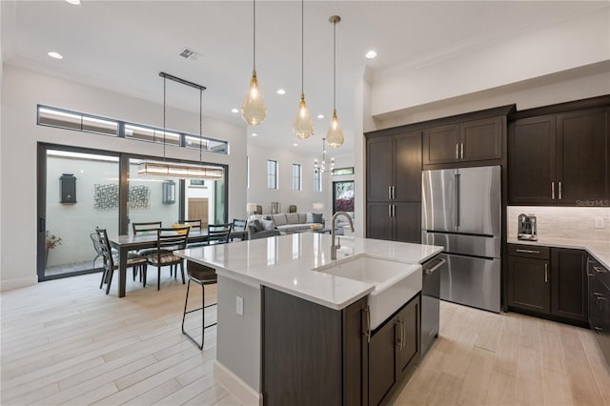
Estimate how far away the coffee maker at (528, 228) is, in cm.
331.8
